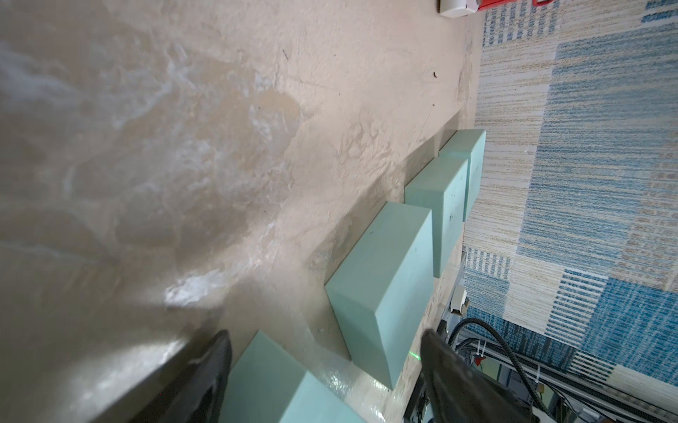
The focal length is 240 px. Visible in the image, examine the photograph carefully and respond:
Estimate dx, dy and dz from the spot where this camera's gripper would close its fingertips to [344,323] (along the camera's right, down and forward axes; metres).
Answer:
(0.011, 0.024, 0.063)

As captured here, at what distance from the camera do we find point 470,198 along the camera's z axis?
297 millimetres

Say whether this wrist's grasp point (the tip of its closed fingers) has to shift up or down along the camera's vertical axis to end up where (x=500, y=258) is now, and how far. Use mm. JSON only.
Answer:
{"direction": "down", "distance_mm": 69}

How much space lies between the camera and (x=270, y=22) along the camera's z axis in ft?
0.296

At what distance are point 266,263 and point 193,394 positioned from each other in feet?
0.163

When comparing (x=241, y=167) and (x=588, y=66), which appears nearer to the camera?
(x=241, y=167)

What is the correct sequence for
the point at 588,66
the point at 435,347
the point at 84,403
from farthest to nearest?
the point at 588,66, the point at 435,347, the point at 84,403

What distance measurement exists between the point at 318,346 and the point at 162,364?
93 millimetres

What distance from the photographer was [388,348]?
148 millimetres

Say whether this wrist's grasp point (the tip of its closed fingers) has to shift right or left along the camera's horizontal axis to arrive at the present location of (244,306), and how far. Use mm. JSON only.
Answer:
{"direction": "left", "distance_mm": 35}

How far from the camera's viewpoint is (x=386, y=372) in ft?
0.521

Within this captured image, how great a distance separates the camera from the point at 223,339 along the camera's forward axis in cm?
8.4

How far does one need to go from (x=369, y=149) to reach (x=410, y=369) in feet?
1.106

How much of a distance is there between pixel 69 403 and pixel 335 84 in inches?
5.70

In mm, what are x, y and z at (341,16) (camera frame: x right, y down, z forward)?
(7, -90, 120)

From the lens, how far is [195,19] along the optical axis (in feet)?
0.234

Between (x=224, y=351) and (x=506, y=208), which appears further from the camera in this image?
(x=506, y=208)

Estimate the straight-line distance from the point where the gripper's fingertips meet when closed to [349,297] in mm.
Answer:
41

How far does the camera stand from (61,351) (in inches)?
2.34

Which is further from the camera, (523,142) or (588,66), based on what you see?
(523,142)

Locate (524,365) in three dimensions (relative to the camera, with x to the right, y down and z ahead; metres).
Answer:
(0.526, 0.400, 0.630)

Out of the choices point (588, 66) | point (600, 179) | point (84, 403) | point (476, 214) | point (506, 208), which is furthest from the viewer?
point (476, 214)

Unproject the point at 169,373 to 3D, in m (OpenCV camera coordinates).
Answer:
(-0.054, 0.054, 0.081)

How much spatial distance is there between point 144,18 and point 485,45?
20.90 inches

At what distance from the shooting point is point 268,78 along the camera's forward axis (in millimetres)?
93

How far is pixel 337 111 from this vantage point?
129 millimetres

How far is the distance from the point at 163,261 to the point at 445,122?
30.4cm
